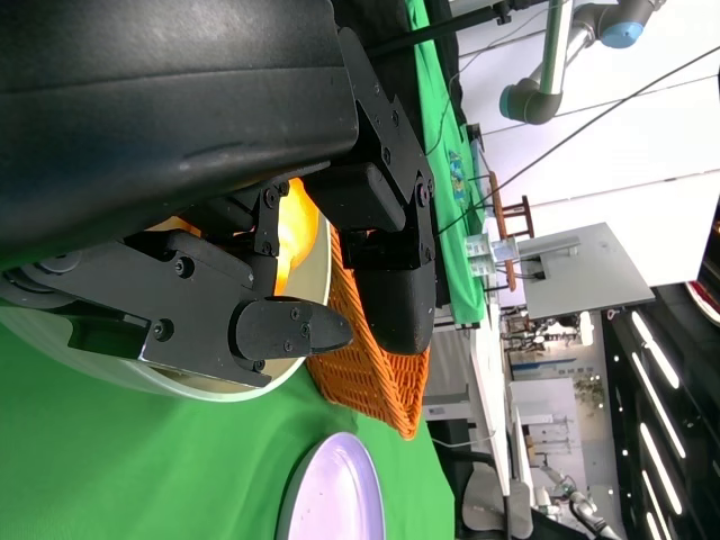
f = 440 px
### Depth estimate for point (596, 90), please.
Roughly 1792 mm from the viewpoint.

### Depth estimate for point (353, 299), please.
Roughly 339 mm from the viewpoint.

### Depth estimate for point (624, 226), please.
Roughly 2104 mm from the viewpoint.

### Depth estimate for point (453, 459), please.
Roughly 1905 mm from the viewpoint.

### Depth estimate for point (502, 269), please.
Roughly 1216 mm from the viewpoint.

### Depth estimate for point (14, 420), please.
Roughly 185 mm from the viewpoint.

